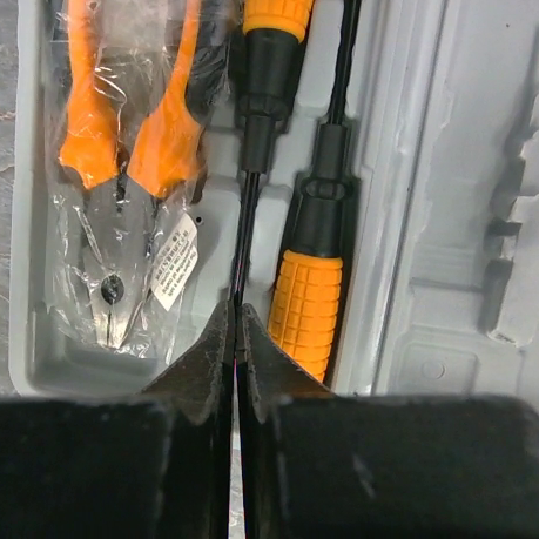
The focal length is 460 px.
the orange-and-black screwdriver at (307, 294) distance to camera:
15 centimeters
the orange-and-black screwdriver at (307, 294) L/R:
right
